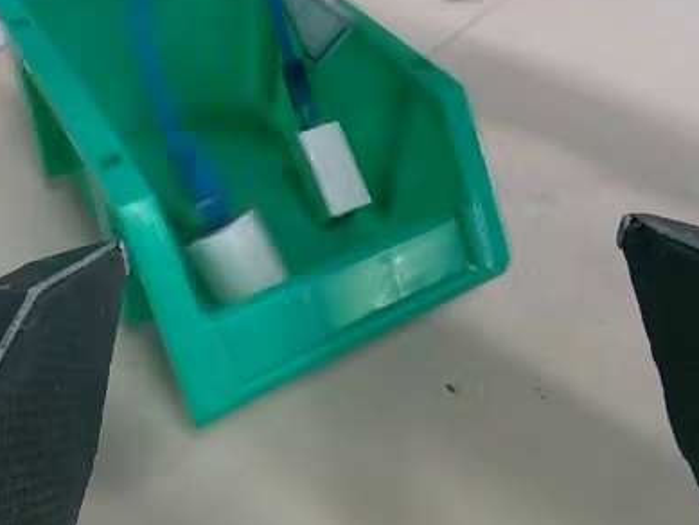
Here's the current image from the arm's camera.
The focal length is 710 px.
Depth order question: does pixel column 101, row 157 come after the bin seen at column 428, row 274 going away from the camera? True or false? False
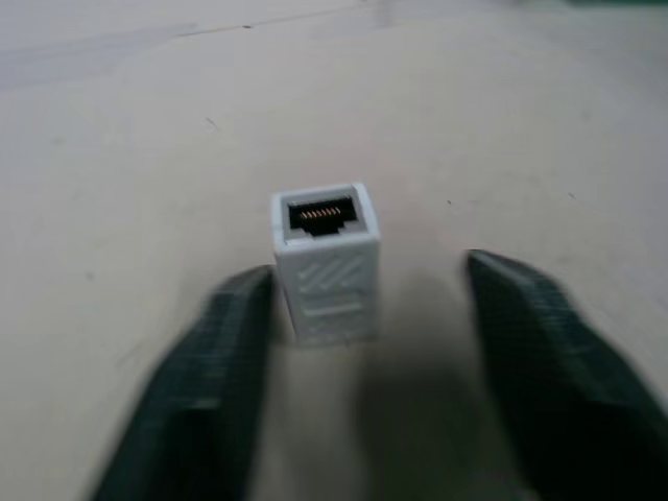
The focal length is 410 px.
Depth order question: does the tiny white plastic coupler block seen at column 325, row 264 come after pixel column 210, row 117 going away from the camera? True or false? False
